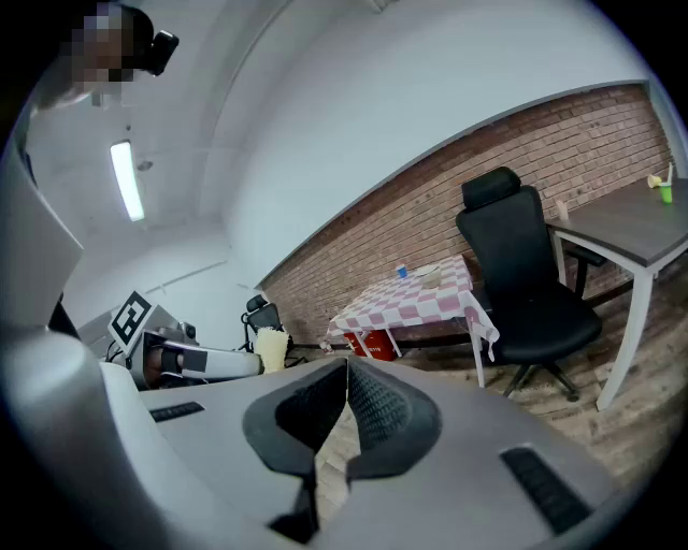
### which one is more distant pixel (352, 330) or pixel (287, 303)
pixel (287, 303)

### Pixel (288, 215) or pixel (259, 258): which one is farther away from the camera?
pixel (259, 258)

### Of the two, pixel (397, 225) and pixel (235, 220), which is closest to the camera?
pixel (397, 225)

